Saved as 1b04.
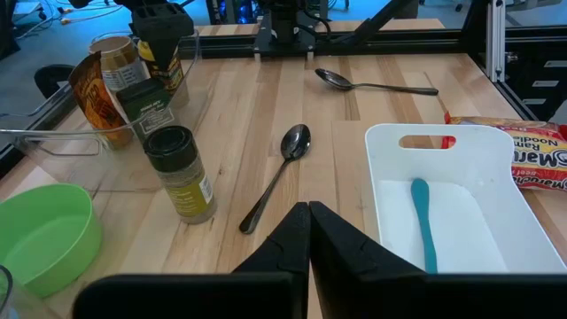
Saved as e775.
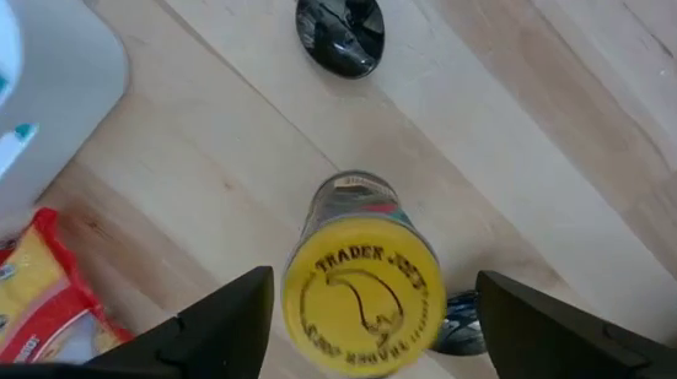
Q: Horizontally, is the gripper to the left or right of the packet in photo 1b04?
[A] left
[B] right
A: A
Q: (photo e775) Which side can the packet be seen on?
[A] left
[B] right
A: A
